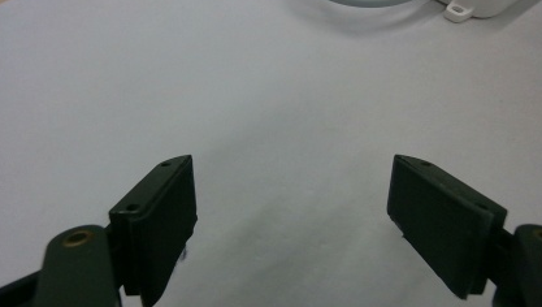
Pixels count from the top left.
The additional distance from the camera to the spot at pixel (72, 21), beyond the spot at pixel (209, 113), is 0.070 m.
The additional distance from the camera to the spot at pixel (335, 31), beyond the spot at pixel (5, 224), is 0.038 m.
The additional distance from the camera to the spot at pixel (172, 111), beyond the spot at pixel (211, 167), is 0.023 m.
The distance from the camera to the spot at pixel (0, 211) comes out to 0.151 m.
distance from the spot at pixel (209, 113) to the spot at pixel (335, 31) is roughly 0.099 m
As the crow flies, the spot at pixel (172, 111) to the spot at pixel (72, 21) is 0.153 m.
